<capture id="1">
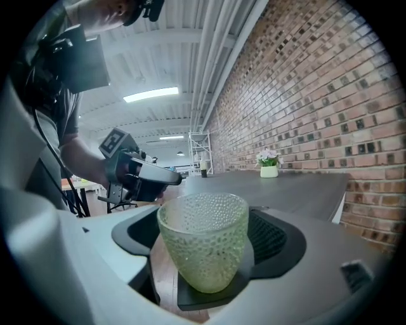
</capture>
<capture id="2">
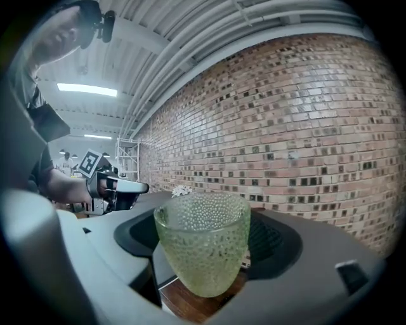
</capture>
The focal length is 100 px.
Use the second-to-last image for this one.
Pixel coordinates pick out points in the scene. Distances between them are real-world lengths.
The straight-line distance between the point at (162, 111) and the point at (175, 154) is 2.34 metres.
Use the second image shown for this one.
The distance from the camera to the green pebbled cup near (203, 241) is 0.05 metres.
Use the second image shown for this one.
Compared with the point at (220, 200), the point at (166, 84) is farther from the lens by 1.57 metres.
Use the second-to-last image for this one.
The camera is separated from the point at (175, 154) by 4.92 metres.
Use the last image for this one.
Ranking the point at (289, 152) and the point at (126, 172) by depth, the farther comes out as the point at (126, 172).
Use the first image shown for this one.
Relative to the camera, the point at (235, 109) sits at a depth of 1.32 metres.
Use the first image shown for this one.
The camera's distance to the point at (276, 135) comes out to 0.71 metres.
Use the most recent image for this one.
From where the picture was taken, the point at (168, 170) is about 1.40 metres away.
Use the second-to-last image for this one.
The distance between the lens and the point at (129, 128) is 3.54 metres.
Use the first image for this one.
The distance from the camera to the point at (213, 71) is 1.34 metres.
